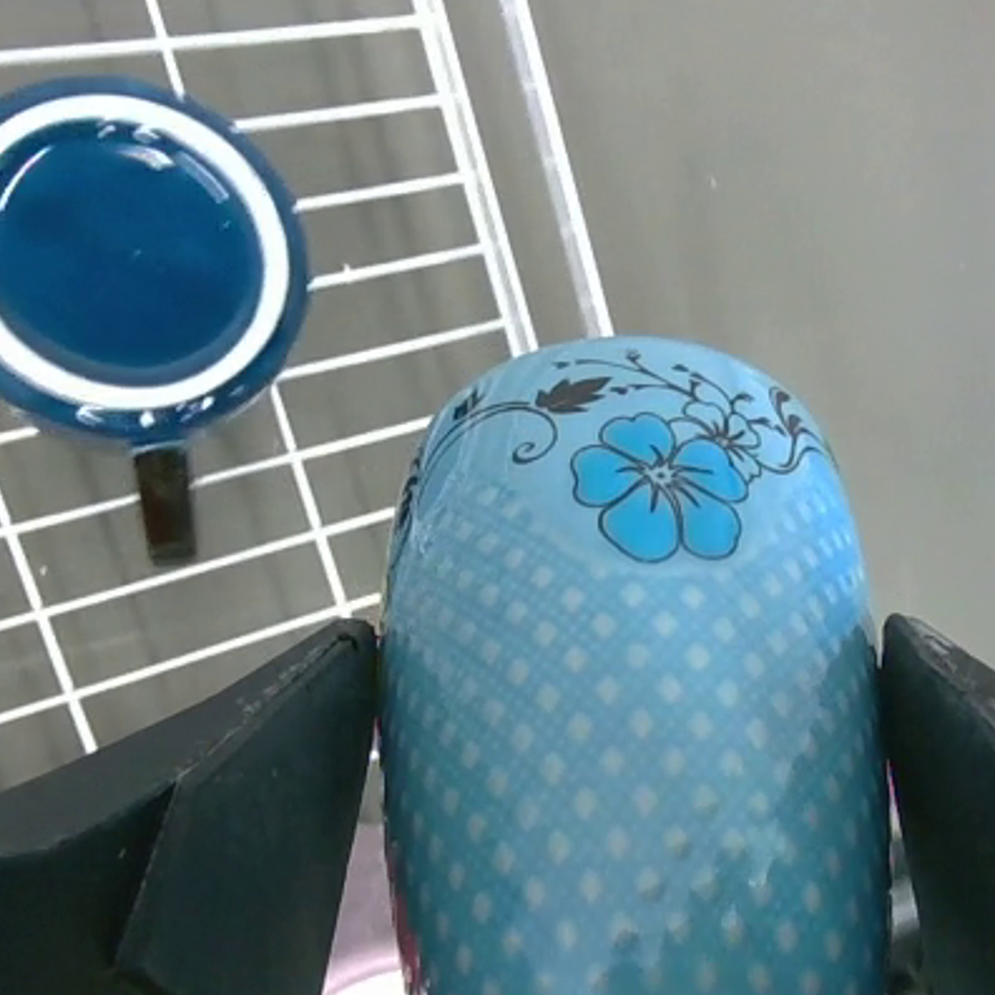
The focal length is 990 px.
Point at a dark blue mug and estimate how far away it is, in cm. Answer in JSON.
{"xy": [114, 252], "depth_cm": 22.3}
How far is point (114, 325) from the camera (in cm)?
22.3
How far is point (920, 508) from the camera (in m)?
0.497
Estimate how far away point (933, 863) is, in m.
0.119
